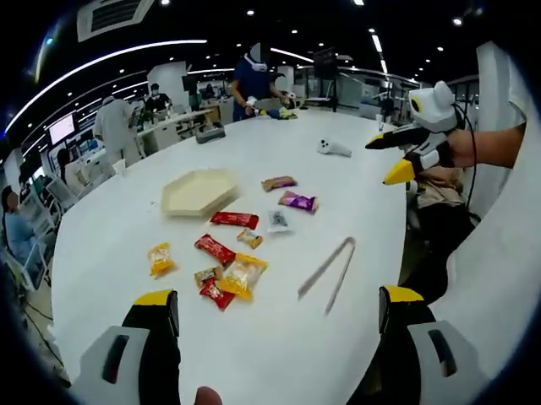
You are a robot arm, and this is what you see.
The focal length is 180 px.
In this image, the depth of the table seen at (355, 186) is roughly 0.45 m.
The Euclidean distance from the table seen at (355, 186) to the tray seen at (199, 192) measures 0.42 m.
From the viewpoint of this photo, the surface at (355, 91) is 4.38 m away.
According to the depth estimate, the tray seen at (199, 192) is 0.44 m from the camera.
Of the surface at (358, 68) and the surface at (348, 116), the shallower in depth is the surface at (348, 116).
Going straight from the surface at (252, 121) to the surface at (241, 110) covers 0.39 m.
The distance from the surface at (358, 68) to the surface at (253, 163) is 6.29 m.
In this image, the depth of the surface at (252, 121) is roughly 1.24 m.
